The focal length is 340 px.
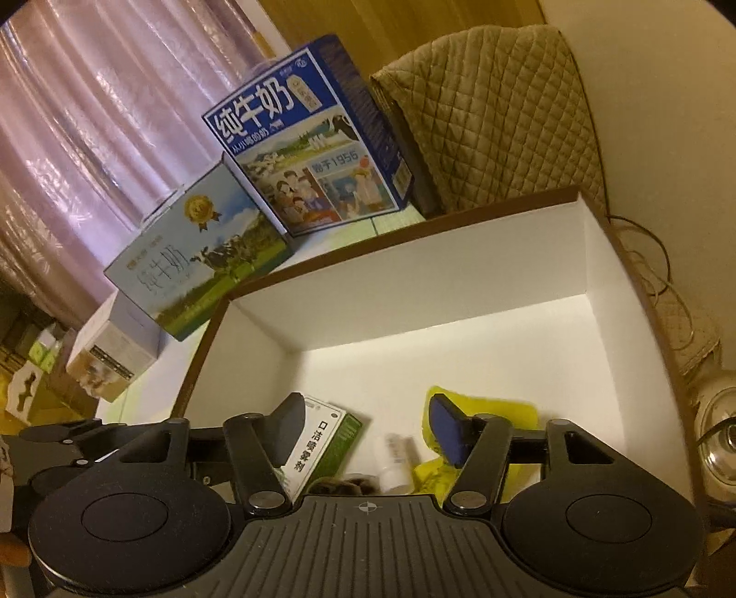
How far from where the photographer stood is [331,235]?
544 millimetres

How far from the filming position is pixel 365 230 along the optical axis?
509 mm

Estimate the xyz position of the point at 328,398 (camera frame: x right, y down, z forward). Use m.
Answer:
(-0.038, 0.080, 0.341)

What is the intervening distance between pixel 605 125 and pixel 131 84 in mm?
1579

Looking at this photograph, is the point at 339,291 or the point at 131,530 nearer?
the point at 131,530

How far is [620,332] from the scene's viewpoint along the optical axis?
7.17 inches

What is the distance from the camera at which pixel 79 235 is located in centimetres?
118.2

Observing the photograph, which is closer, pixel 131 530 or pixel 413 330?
pixel 131 530

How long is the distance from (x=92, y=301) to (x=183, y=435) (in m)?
1.93

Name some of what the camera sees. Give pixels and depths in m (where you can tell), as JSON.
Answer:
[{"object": "quilted tan cover", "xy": [496, 115], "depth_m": 0.504}, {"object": "yellow packet", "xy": [487, 405]}, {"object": "small white bottle", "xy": [395, 465], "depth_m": 0.241}]

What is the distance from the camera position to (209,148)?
1.19 meters

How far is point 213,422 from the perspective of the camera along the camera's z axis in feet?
0.94

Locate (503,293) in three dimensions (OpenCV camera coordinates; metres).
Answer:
(0.120, -0.022, 0.286)

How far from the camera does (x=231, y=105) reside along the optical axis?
40.1cm

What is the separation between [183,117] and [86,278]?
951 millimetres

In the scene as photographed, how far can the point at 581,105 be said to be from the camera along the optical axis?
496mm

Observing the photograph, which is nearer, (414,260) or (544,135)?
(414,260)

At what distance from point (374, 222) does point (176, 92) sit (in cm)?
117.0
